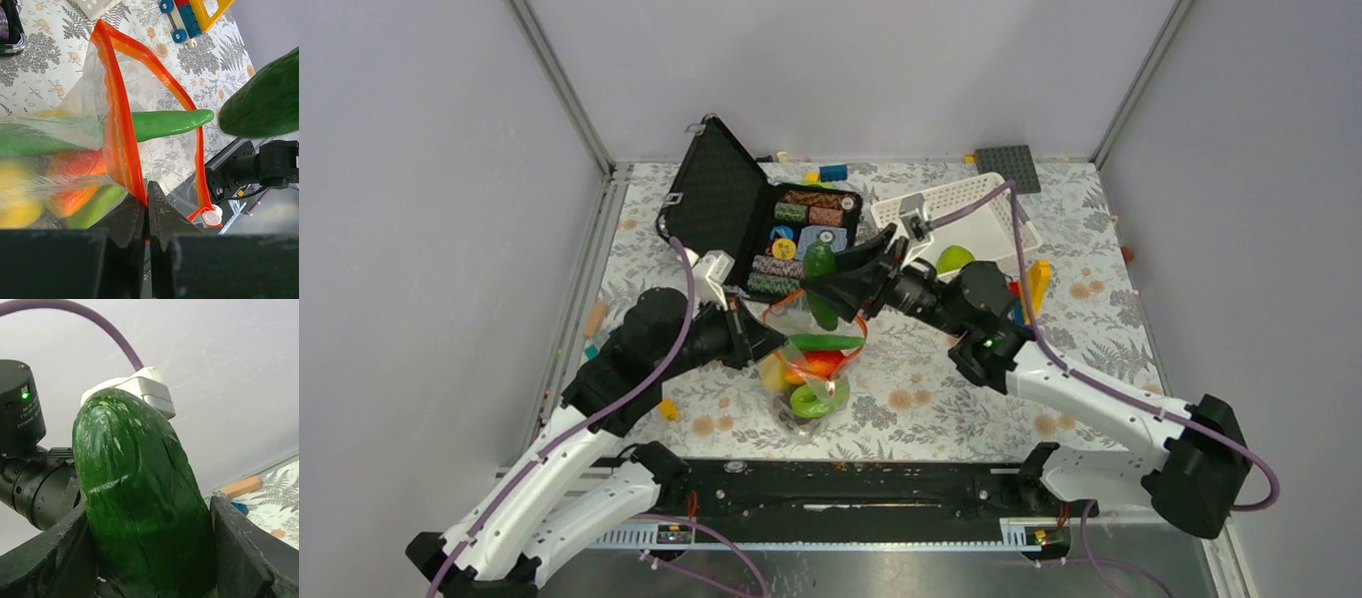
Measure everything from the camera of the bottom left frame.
Input: Give the depth of the spot at pixel 118,573 relative to the camera.
Output: Approximately 111 mm.
Input: distance from camera to the cucumber at pixel 142,507?
Output: Approximately 101 mm.
Input: Need the closer of the spot at pixel 155,564 and the spot at pixel 269,434 to the camera.
Output: The spot at pixel 155,564.
Input: How far off is the spot at pixel 137,442 from whoever took this picture?
Output: Approximately 101 mm.
Input: Give the depth of the spot at pixel 279,379 relative to the camera.
Output: Approximately 742 mm.
Input: i need the depth for the spot at pixel 259,419
Output: Approximately 773 mm.
